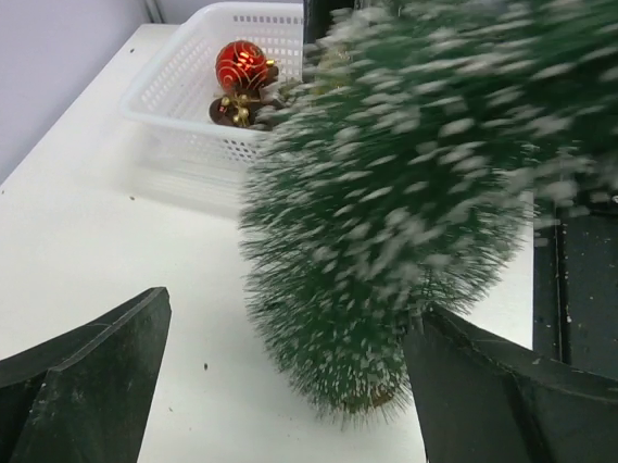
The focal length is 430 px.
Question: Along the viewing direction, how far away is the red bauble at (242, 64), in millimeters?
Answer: Roughly 583 mm from the viewpoint.

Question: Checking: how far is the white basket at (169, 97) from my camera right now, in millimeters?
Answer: I'd say 570 mm.

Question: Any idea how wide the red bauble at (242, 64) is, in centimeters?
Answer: I'd put it at 7.4 cm.

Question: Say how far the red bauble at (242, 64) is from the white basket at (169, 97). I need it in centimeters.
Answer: I get 11.0 cm.

